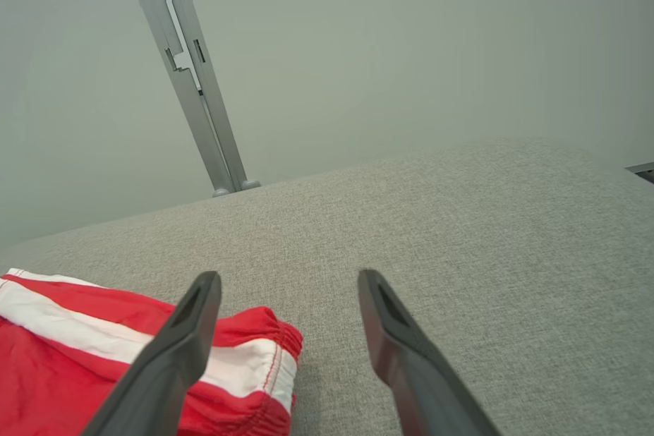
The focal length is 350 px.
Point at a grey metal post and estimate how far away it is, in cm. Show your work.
Position in the image: (200, 99)
Edge pixels: (179, 100), (217, 86)
Apparent size = sqrt((217 - 179)**2 + (100 - 86)**2) = 40 px
Physical size ~ 6.9 cm
Depth = focal length * physical size / apparent size = 350 * 6.9 / 40 = 60.4 cm
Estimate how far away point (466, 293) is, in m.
0.210
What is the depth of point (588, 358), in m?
0.165
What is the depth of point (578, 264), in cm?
21.0
